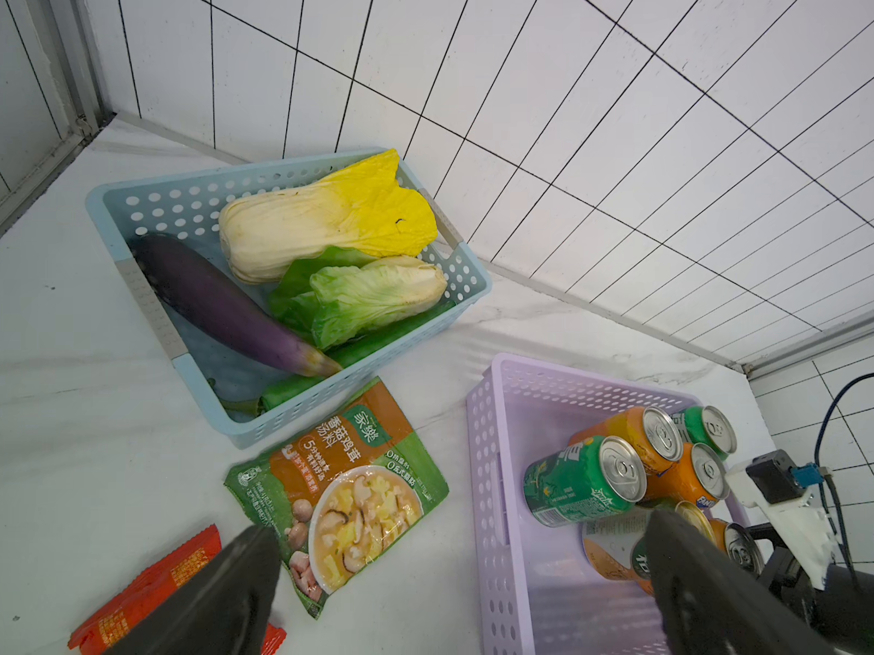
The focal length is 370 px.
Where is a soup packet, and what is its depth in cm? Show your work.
Position in the image: (352, 481)
Edges: (304, 433), (382, 553)
Size in the image = √((382 - 304)² + (553 - 433)²) = 143 px
Real size ≈ 11.5 cm
Distance from the camera = focal length × real size / size in the image = 370 × 11.5 / 143 = 29.8 cm
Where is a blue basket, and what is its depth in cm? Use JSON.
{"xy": [173, 206], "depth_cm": 31.3}
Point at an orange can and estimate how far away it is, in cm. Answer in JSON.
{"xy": [643, 426], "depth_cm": 37.2}
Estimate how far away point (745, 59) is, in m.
0.364
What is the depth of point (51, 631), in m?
0.219
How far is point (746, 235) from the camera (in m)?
0.528
